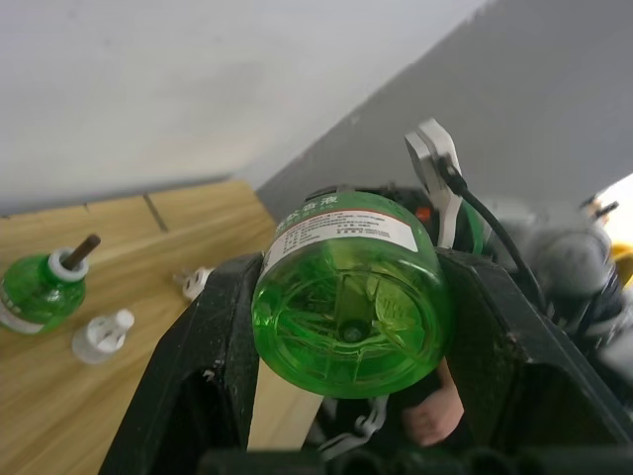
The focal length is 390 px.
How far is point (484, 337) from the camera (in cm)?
6.7
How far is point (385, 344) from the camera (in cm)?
8.3
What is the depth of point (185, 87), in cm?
30.5
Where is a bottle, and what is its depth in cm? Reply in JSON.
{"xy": [352, 316], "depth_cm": 8.0}
